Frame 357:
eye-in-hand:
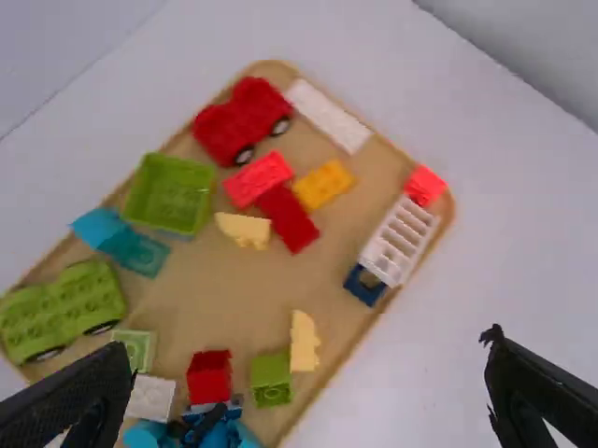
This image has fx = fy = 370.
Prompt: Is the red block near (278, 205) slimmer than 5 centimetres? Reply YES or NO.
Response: YES.

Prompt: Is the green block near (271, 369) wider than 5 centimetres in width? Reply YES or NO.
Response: NO.

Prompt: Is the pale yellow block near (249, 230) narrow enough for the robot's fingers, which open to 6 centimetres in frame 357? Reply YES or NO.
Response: YES.

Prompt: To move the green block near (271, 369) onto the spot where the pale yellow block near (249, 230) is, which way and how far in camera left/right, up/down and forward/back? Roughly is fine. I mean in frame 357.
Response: 2 centimetres to the left, 11 centimetres up, 2 centimetres forward.

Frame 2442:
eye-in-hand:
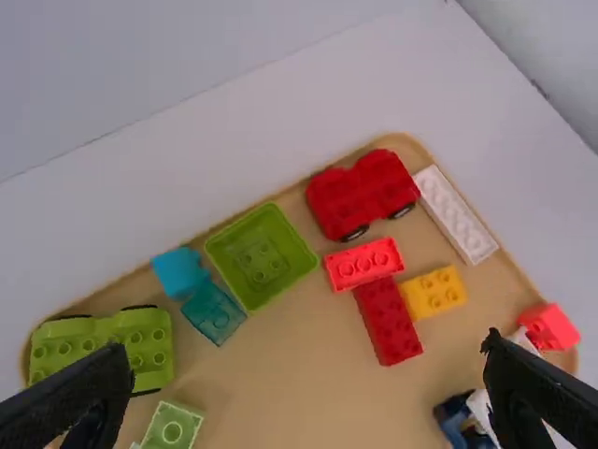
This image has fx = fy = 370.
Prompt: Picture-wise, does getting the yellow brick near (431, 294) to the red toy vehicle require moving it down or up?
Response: Up.

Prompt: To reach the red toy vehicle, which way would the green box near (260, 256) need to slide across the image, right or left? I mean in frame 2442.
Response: Right.

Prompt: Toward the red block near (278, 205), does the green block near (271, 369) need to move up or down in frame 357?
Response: Up.

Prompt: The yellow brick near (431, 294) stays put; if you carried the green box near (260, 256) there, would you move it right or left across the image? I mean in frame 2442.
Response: Right.

